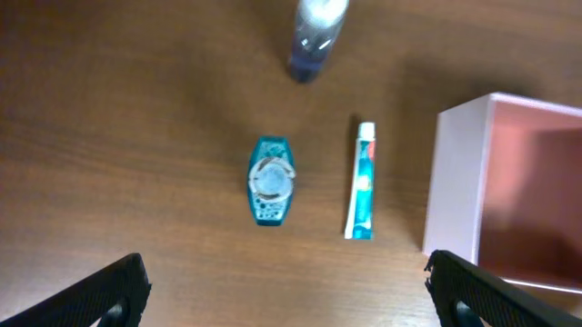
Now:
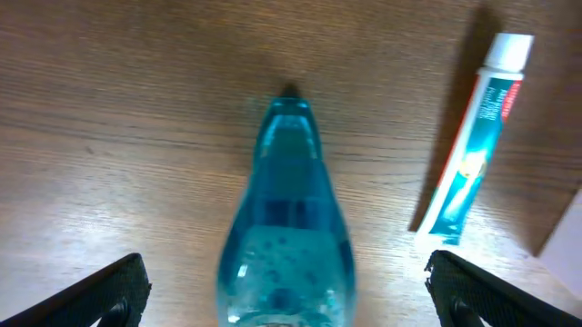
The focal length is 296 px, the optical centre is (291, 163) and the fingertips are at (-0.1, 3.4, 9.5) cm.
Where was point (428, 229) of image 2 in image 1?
[351, 229]
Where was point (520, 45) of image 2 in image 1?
[369, 127]
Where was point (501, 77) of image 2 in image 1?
[364, 140]
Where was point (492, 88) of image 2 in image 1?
[362, 145]
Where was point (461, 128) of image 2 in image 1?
[354, 166]
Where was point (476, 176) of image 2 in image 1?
[367, 189]
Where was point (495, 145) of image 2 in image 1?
[372, 173]
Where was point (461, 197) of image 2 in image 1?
[364, 204]
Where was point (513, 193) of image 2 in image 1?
[393, 206]
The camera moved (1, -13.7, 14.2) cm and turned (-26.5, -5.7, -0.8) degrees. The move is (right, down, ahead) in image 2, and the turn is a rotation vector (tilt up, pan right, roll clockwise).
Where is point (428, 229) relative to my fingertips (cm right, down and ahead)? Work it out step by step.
Match in image 1: (351, 229)
Lens distortion: small
With the camera's turn undone = (351, 229) rotated by (26.5, 5.7, 0.8) degrees = (383, 90)
Parallax in y = 90 − 229 = -139 px
Pixels from centre = 90 − 163 = -73 px
Depth = (focal length × move down − pixels from centre × move ahead) / parallax = (296 × (-13.7) − (-73) × 14.2) / (-139) = (-4055.2 − (-1036.6)) / (-139) = -3018.6 / (-139) = 21.7 cm
Right of the camera = (x − centre x) × depth / focal length = (428 − 291) × 21.7 / 296 = 10.0 cm
Down from the camera = (y − centre y) × depth / focal length = (229 − 163) × 21.7 / 296 = 4.8 cm
From the fingertips = (right, down, depth) − fingertips = (10.0, 4.8, 21.7) − (-0.1, 3.4, 9.5) = (10.1, 1.4, 12.2) cm
Between the fingers? no
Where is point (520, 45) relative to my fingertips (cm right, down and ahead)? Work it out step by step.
Match in image 1: (369, 127)
Lens distortion: small
With the camera's turn undone = (369, 127) rotated by (26.5, 5.7, 0.8) degrees = (422, -35)
Parallax in x = 422 − 520 = -98 px
Pixels from centre = 422 − 291 = 131 px
Depth = (focal length × move right − pixels from centre × move ahead) / parallax = (296 × 1 − 131 × 14.2) / (-98) = (296 − 1860.2) / (-98) = -1564.2 / (-98) = 16.0 cm
Right of the camera ≈ 12.6 cm
Down from the camera ≈ -6.4 cm
From the fingertips = (right, down, depth) − fingertips = (12.6, -6.4, 16.0) − (-0.1, 3.4, 9.5) = (12.7, -9.8, 6.5) cm
Between the fingers? no
